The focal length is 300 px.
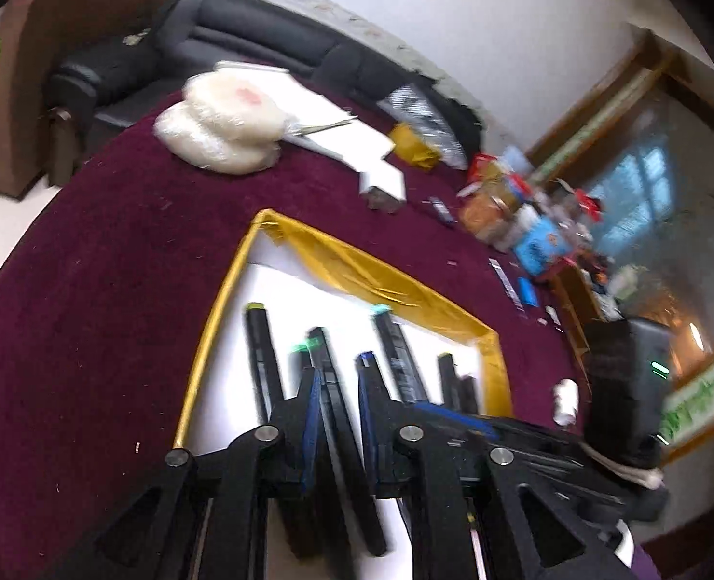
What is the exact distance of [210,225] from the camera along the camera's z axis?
183mm

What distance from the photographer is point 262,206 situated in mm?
225

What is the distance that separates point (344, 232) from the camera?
0.270 m

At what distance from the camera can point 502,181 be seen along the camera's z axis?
1.430 feet

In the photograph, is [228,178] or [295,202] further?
[295,202]

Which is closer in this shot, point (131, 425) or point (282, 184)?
point (131, 425)

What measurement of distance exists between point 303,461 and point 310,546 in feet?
0.269

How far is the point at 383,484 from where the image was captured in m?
0.064

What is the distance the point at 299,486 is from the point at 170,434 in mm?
85

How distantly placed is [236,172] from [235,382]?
0.567 feet

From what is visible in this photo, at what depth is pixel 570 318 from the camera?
100.7 cm

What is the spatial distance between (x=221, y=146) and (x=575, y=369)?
743 millimetres

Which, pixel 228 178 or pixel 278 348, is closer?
pixel 278 348

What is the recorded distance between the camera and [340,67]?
41.24 inches

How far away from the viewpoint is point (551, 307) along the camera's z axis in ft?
1.938

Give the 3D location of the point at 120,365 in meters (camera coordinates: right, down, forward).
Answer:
(-0.112, 0.035, 0.106)

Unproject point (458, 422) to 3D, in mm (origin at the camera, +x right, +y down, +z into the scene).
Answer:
(58, 74, 149)

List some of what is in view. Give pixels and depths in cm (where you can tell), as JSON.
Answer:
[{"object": "green-capped marker", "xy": [334, 417], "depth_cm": 15.1}, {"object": "white bottle", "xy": [565, 400], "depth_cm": 35.3}, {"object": "sofa", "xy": [236, 46]}, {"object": "gold-rimmed white tray", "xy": [366, 278], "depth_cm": 20.6}]
